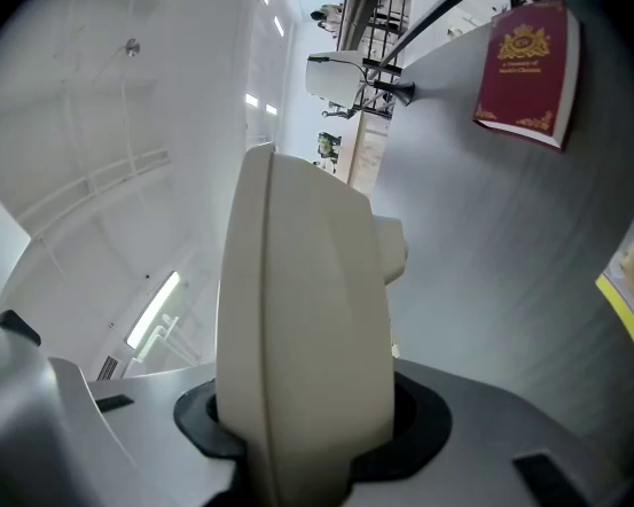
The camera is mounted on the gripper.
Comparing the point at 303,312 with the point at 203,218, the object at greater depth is the point at 203,218.
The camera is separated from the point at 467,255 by twenty-seven centimetres.
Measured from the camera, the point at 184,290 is two hundred fifty-seven centimetres away.
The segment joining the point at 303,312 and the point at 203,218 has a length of three hundred sixty-one centimetres.
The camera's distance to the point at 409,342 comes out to thirty-nine centimetres.
